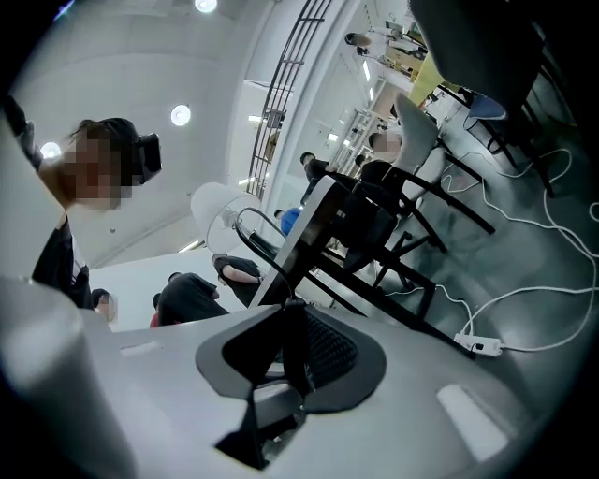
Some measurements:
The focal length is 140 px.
From the viewpoint, the spot at (311, 121) is farther than the spot at (193, 310) by approximately 1.82 m.
Looking through the camera, the spot at (313, 216) is about 0.18 m away.
The distance from the camera to the spot at (313, 107) is 2.36 m.
The spot at (170, 183) lies at roughly 3.78 m from the camera.
From the viewpoint of this photo, the spot at (383, 289) is 1.11 m away.
The picture puts the spot at (173, 193) at a depth of 4.06 m.
